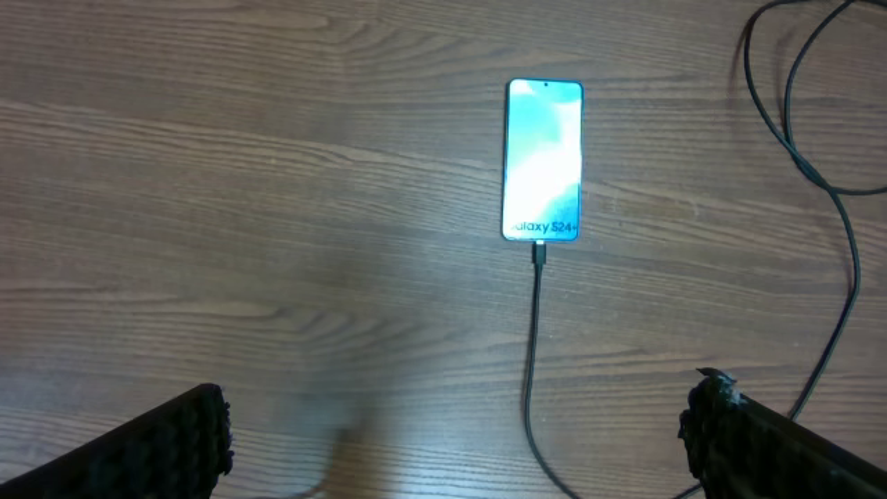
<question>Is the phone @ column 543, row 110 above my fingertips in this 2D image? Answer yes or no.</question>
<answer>yes</answer>
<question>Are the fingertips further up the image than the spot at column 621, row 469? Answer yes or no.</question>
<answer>yes</answer>
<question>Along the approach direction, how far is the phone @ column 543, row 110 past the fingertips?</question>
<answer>~0.384 m</answer>
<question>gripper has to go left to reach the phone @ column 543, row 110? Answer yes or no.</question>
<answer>no</answer>
